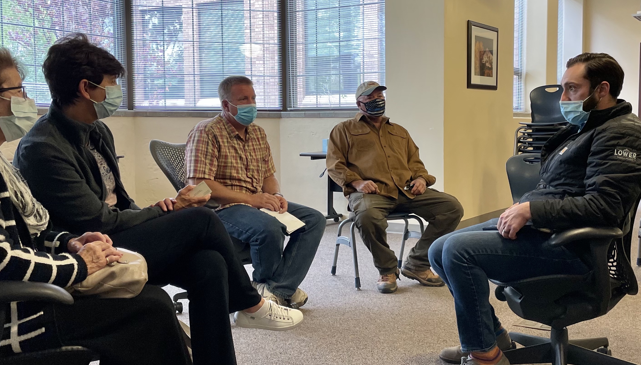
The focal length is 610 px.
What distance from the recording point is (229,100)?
116 inches

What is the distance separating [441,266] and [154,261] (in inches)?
37.8

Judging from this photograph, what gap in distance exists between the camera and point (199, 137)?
2.85 meters

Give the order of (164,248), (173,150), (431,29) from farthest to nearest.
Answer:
(431,29)
(173,150)
(164,248)

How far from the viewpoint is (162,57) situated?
5780mm

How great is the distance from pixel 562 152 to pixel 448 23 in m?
2.93

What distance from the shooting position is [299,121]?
599 cm

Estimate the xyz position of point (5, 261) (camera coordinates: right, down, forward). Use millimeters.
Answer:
(-636, 161, 1223)

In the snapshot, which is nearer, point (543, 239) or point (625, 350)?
point (543, 239)

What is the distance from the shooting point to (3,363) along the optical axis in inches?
48.0

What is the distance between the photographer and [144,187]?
5705 millimetres

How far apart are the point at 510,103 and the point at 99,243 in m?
5.05

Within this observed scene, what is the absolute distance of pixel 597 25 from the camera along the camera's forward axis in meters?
8.80

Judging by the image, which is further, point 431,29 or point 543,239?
point 431,29

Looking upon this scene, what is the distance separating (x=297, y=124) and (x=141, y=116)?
1478 millimetres

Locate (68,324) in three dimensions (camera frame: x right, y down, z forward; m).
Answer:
(-0.55, 0.31, 1.32)

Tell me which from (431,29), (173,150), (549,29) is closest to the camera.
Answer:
(173,150)

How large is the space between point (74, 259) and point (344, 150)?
239 cm

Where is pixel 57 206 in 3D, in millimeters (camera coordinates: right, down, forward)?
(-754, 69, 1739)

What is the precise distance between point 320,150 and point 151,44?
1885 mm

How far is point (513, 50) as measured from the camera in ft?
19.8

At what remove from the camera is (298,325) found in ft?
8.45

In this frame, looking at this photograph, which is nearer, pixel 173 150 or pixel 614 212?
pixel 614 212
